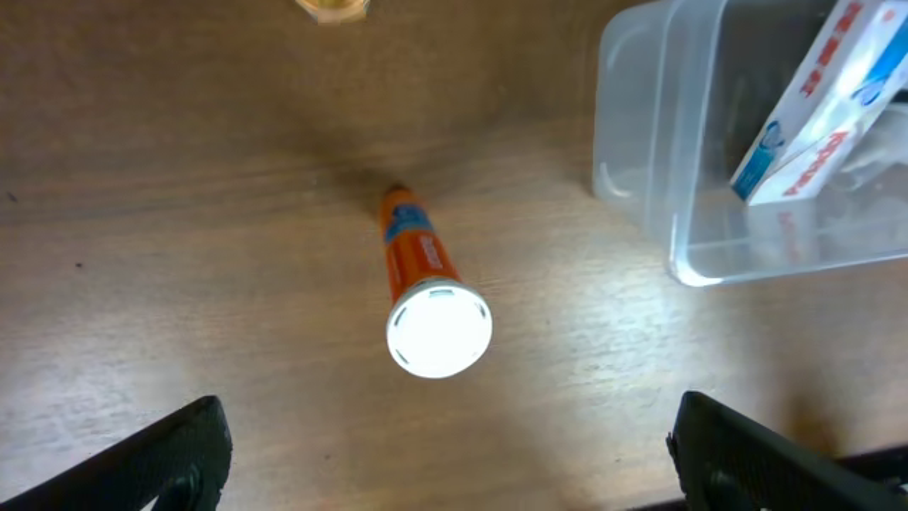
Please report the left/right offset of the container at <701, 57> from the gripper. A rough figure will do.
Right: 10 cm
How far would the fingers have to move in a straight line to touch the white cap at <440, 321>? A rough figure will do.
About 5 cm
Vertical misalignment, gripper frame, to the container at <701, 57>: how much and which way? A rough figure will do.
Up: 6 cm
